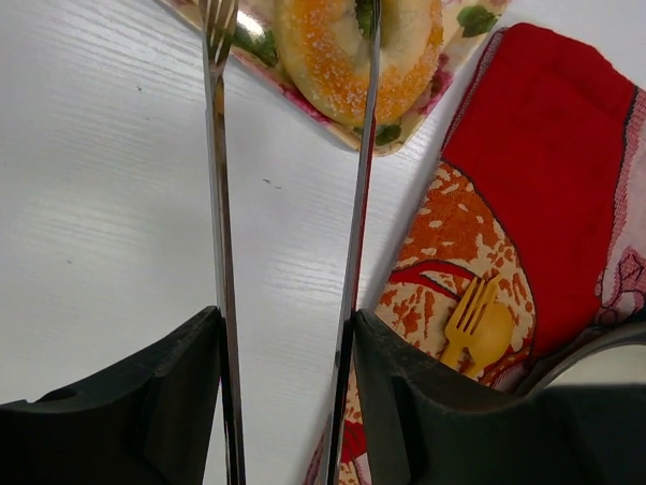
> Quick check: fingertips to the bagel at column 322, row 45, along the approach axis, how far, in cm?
11.7 cm
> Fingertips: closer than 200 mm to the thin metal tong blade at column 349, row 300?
Yes
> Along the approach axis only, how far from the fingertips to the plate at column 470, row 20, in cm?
16.4 cm
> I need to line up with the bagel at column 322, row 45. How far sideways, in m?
Right 0.014 m
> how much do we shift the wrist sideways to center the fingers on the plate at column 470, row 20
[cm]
Right 9.7 cm
